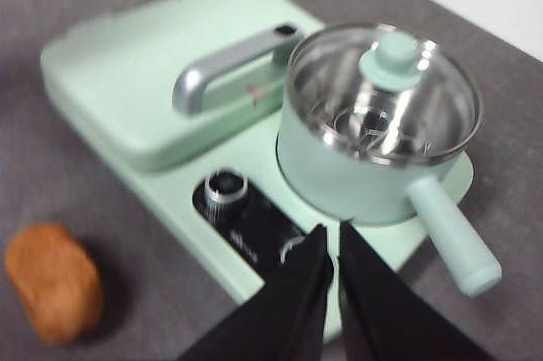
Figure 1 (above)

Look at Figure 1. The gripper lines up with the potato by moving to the left.
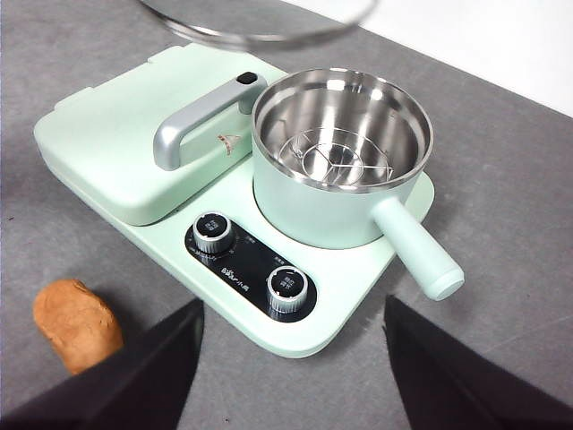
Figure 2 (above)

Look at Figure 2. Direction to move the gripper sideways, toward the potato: left.
